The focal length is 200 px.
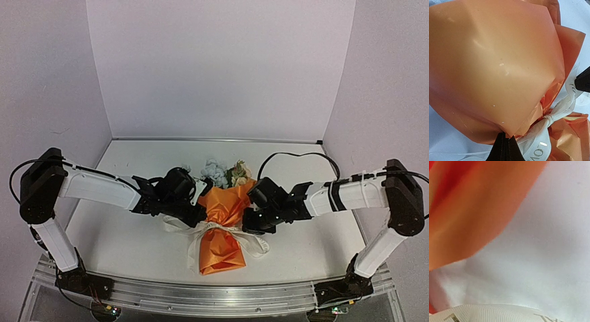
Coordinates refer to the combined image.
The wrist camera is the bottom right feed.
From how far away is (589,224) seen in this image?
0.391 ft

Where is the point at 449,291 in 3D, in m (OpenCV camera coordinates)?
(-0.045, 0.039, 0.143)

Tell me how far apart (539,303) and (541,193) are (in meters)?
0.072

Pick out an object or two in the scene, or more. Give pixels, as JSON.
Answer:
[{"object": "ribbon", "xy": [487, 315]}]

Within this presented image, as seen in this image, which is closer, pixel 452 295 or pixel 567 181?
pixel 567 181

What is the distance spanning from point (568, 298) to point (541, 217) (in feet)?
0.187

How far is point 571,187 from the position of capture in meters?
0.118

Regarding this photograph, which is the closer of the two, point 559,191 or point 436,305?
point 559,191

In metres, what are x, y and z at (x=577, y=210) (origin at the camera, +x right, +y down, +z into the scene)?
(0.043, -0.019, 0.119)

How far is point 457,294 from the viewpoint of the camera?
143mm

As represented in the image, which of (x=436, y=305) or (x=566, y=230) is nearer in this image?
(x=566, y=230)

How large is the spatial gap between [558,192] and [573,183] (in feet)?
0.037

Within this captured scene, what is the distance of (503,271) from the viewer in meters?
0.134

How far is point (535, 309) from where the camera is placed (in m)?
0.133

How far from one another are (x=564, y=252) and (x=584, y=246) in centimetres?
1.3

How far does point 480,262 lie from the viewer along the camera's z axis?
136mm

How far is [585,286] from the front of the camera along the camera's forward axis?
125mm

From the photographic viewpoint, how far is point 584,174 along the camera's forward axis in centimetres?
11.5
